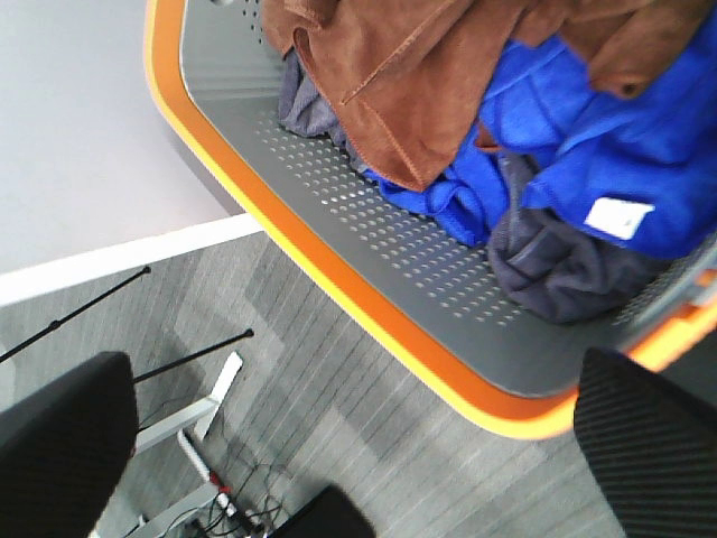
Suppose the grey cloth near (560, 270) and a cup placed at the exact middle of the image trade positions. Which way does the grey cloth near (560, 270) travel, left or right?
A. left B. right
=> A
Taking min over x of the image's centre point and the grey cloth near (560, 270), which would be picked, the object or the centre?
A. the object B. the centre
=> B
